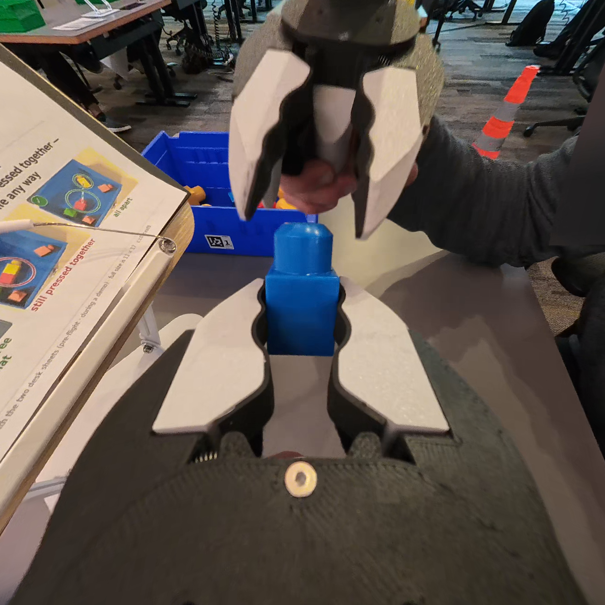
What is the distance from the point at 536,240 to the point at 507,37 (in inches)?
225.00

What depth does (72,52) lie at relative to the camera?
1.533 meters

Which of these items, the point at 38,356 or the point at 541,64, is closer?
the point at 38,356

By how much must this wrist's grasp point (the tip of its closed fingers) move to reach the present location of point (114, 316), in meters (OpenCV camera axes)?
(-0.115, 0.019, 0.013)

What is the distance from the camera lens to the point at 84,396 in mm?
147

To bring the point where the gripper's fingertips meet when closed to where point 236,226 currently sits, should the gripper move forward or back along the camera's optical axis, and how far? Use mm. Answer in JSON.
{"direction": "forward", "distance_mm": 221}

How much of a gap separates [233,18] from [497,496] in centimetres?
541.0

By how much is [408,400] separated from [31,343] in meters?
0.186

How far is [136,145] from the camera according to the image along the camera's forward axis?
2138mm

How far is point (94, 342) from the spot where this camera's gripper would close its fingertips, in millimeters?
124

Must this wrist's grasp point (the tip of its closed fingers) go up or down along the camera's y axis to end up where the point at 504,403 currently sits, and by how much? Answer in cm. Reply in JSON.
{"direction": "down", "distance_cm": 12.7}

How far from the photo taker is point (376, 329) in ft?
0.303

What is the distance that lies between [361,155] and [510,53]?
17.298ft

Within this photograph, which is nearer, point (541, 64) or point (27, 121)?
point (27, 121)

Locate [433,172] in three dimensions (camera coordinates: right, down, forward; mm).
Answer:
(139, -138, 269)

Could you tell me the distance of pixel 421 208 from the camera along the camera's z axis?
299mm

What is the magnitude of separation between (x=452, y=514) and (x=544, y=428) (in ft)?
1.137

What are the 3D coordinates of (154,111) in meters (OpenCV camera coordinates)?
(-1.461, -1.887, 2.506)

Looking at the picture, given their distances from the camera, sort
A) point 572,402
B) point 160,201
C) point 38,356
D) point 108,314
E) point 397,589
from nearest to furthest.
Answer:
point 397,589 < point 38,356 < point 108,314 < point 160,201 < point 572,402

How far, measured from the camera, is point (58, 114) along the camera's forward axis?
178 millimetres

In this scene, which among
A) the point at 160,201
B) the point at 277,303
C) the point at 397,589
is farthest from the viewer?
the point at 160,201

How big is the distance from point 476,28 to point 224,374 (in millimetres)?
6510

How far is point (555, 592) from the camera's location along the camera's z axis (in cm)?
4.0

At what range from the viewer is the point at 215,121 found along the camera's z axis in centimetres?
236.8

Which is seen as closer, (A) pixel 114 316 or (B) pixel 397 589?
(B) pixel 397 589

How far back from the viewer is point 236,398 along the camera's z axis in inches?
2.69

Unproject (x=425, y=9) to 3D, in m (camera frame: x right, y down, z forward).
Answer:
(0.662, -1.578, 1.369)
